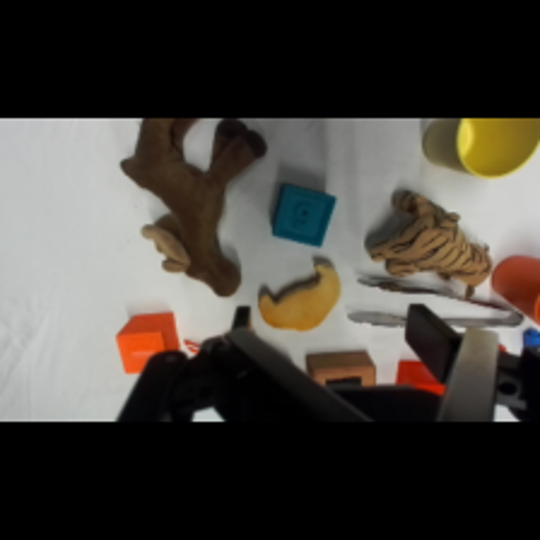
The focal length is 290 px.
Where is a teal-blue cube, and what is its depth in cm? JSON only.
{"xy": [302, 215], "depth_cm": 31.5}
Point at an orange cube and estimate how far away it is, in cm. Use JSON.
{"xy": [143, 338], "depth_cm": 35.2}
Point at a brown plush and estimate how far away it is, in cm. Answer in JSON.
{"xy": [435, 242], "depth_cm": 30.4}
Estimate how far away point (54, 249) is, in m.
0.368
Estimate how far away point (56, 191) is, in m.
0.347
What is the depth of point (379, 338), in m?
0.418
